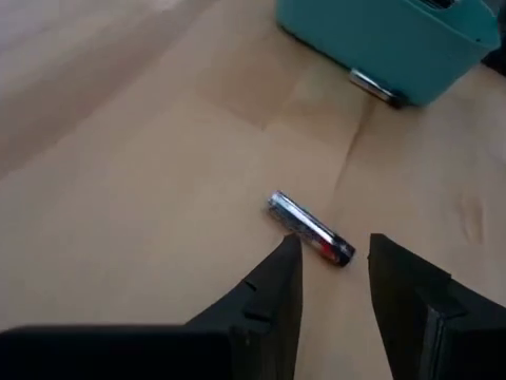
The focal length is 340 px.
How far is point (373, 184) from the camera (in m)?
0.188
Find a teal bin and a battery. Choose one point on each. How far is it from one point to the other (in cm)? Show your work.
Teal bin: pixel (413, 42), depth ~ 21.1 cm
Battery: pixel (335, 249), depth ~ 14.6 cm
Offset in the image plane ~ 13.0 cm
Depth offset = 21.1 - 14.6 = 6.5 cm
Total distance = sqrt(offset in the image plane**2 + depth offset**2) = sqrt(13.0**2 + 6.5**2) = 14.5 cm
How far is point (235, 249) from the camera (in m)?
0.135
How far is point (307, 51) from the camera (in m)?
0.243
